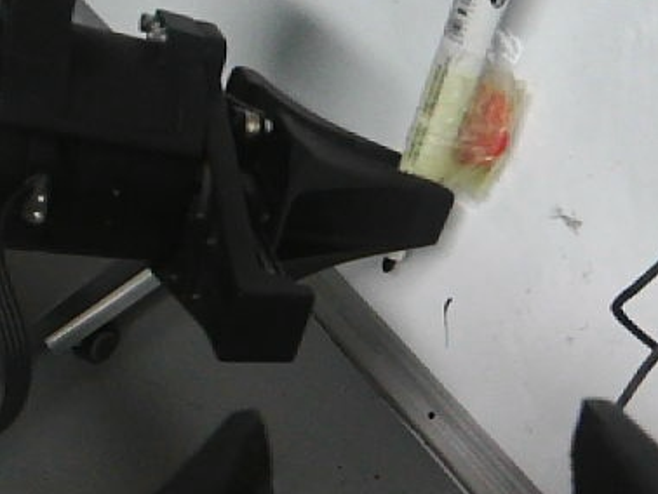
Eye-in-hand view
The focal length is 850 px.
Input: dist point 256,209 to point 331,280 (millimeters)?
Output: 110
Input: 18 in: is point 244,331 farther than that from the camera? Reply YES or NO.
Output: NO
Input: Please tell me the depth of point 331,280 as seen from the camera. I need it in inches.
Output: 13.4
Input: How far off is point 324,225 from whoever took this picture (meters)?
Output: 0.260
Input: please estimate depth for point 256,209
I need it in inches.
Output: 9.2
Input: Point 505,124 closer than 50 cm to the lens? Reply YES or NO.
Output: YES
